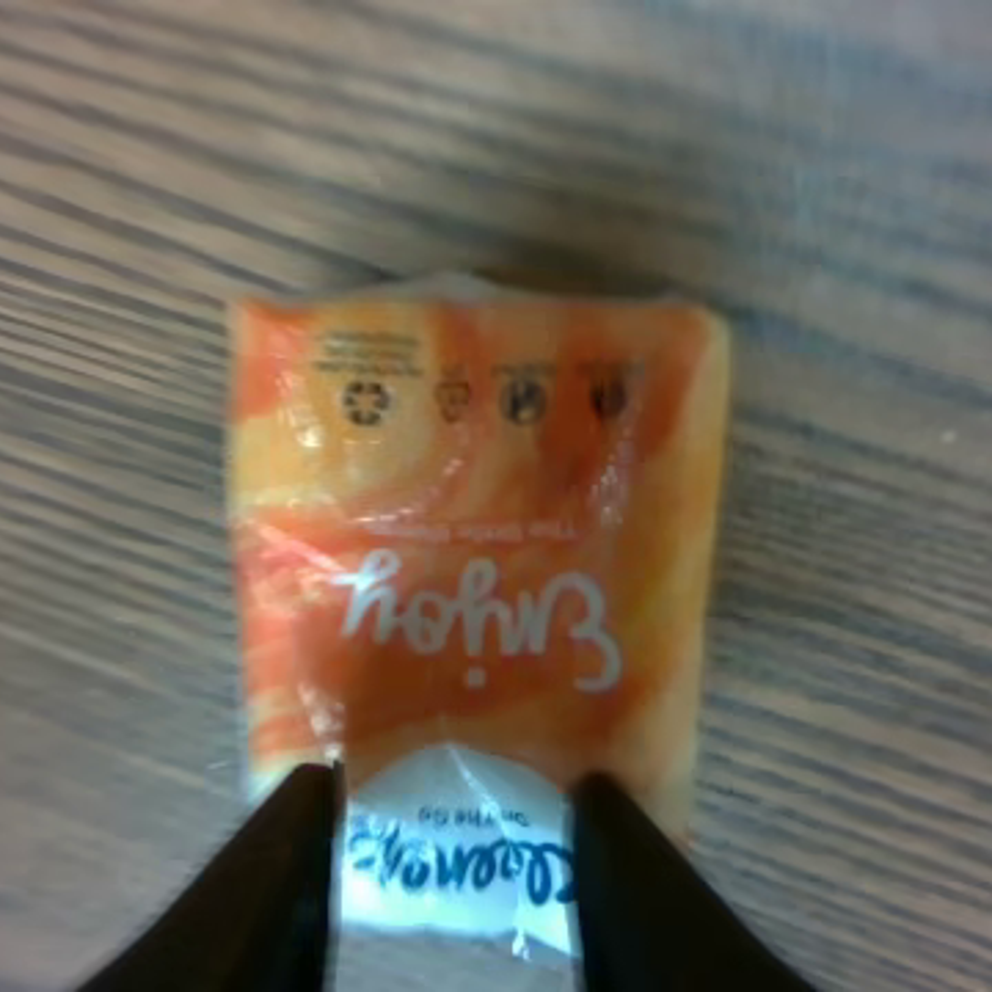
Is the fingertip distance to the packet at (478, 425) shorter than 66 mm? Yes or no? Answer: Yes
